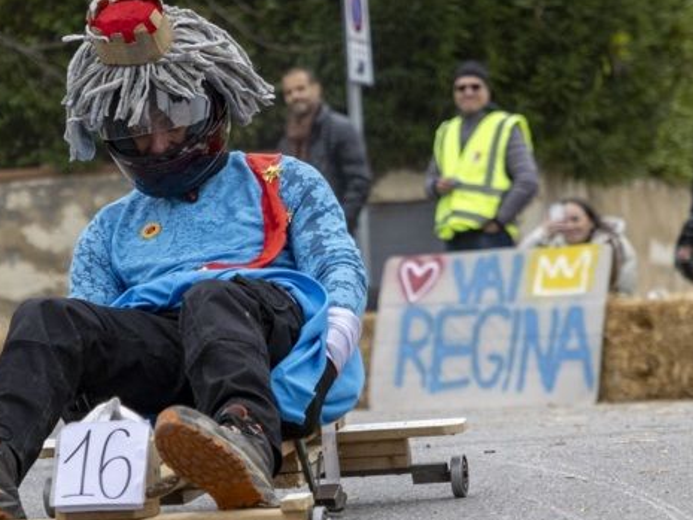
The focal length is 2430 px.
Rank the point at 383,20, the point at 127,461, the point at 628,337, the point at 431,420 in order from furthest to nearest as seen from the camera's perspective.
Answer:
1. the point at 383,20
2. the point at 628,337
3. the point at 431,420
4. the point at 127,461

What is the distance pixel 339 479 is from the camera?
24.5 feet

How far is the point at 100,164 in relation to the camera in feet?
58.8

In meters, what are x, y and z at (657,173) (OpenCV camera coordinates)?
(2.53, -0.70, 19.80)

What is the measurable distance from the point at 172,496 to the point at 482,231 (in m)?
7.34

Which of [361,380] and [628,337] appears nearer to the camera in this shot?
[361,380]

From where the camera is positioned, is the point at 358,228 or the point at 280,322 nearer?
the point at 280,322

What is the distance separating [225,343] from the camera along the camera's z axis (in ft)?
22.3

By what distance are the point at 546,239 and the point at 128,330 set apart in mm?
7480

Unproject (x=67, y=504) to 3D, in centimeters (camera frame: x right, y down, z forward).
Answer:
(-74, 65, 642)

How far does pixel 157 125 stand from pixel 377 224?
419 inches

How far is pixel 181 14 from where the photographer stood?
7.71 metres

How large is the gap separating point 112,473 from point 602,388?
290 inches

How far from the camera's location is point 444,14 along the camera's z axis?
17.7m

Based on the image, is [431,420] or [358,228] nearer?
[431,420]

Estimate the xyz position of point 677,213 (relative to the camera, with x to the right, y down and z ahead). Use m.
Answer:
(2.74, -0.38, 20.22)

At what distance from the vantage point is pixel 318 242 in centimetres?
750

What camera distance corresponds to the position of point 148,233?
758 centimetres

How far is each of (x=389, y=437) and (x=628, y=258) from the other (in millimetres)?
6586

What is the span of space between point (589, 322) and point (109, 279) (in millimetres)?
6346

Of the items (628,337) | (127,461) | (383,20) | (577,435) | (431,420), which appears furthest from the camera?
(383,20)

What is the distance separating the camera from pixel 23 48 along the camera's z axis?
58.1 ft

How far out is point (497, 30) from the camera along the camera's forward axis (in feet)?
58.4
